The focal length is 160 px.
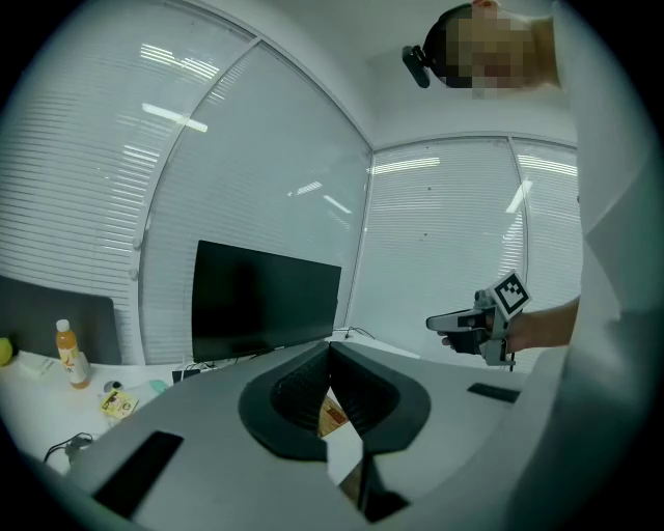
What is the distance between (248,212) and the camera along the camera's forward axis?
0.58 m

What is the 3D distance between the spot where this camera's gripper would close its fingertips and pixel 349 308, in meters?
1.18

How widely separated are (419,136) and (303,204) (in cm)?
123.2

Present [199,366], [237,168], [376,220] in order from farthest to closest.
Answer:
1. [376,220]
2. [237,168]
3. [199,366]

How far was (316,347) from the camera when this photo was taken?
3.81 inches

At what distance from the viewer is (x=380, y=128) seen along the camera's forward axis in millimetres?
1259

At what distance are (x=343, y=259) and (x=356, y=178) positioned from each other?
654 millimetres

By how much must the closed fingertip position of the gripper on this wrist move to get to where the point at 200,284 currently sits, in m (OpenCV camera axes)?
(-0.366, 0.000, 0.250)

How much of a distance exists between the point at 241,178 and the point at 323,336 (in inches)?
31.27

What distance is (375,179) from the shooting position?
126.2 centimetres

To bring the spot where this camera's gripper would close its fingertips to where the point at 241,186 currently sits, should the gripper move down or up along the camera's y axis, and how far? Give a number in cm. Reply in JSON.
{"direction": "up", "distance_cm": 37.0}

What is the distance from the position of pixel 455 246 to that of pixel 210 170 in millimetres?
1317

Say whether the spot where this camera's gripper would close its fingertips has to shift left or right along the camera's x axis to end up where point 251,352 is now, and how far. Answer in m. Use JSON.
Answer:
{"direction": "left", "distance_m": 0.281}

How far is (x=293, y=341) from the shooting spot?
602mm

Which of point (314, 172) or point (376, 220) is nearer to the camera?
point (314, 172)

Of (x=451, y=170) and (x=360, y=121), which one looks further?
(x=360, y=121)

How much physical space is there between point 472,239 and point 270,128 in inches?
50.51

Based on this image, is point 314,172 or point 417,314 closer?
point 314,172

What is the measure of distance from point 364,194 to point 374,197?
0.276 feet

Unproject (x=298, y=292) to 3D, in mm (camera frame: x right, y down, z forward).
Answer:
(-127, 110, 606)

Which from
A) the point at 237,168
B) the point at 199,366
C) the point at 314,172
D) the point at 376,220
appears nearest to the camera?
the point at 199,366

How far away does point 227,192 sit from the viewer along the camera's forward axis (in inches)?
19.83

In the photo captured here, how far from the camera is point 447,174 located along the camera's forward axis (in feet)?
2.92

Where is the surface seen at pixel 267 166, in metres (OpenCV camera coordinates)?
(-0.282, -0.442, 0.605)

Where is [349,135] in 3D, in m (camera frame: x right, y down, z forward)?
(0.146, -1.015, 1.013)

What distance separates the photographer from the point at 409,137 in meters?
1.07

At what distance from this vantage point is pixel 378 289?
1136 mm
